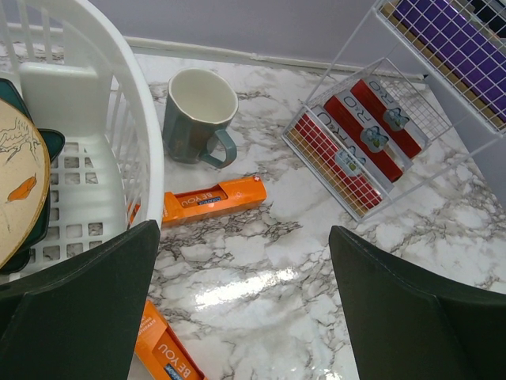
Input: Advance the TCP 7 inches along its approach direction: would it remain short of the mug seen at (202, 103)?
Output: yep
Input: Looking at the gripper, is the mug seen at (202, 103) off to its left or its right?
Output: left
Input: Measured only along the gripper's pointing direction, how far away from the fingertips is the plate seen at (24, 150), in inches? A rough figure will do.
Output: 5
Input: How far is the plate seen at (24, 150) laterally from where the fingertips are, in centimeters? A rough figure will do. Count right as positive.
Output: -21
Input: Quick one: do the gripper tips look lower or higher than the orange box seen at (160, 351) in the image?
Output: higher
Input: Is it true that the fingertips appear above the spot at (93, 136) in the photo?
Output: nope
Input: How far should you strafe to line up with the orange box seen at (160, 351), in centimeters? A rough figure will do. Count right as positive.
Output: -9
